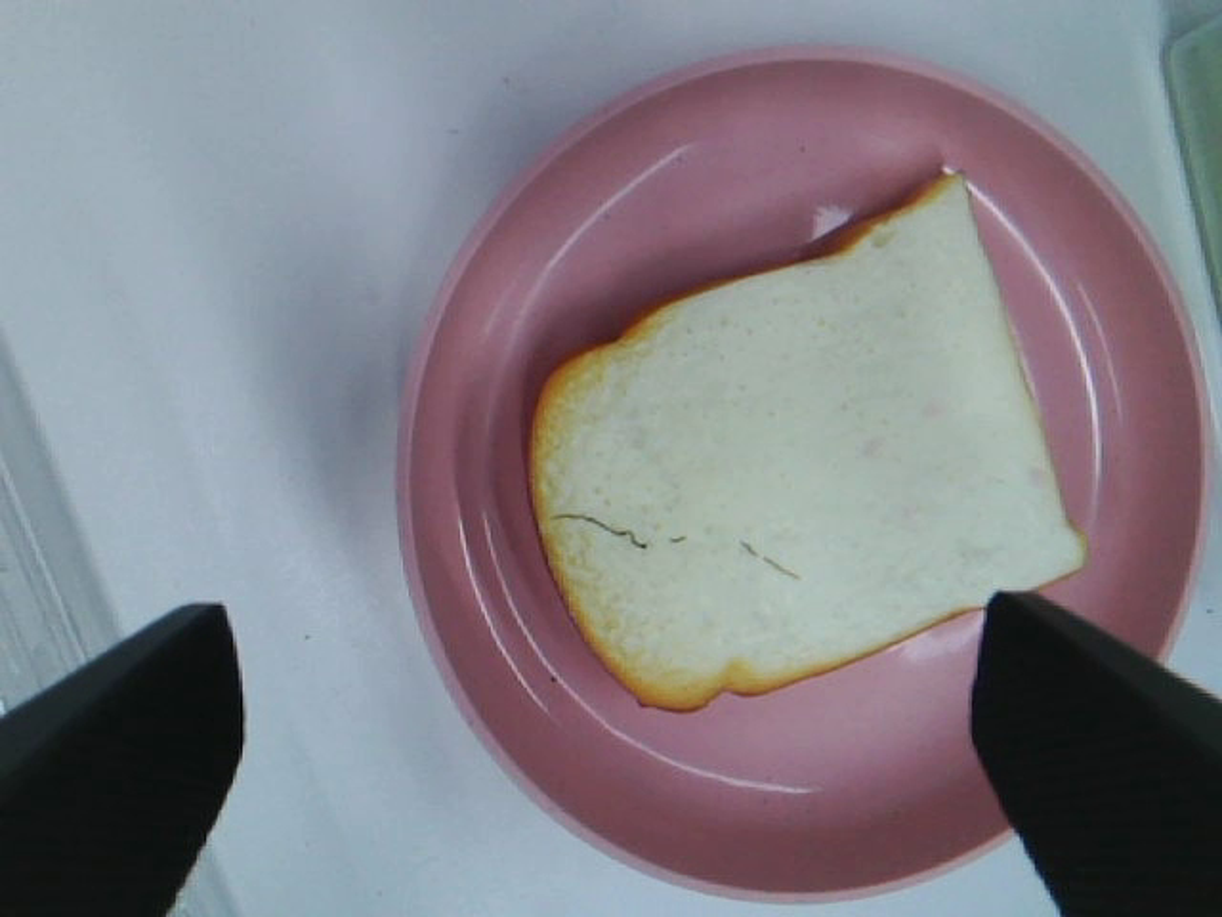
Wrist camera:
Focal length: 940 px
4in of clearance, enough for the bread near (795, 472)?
nope

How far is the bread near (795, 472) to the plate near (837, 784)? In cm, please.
They're about 9.6cm apart.

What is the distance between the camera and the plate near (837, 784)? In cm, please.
26.7cm from the camera.

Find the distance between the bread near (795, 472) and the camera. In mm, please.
235mm from the camera.

